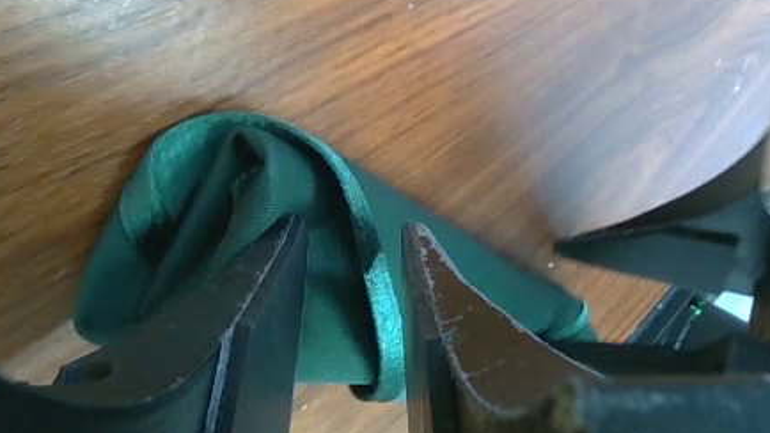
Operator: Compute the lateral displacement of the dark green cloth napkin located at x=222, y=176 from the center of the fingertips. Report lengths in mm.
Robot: left by 25
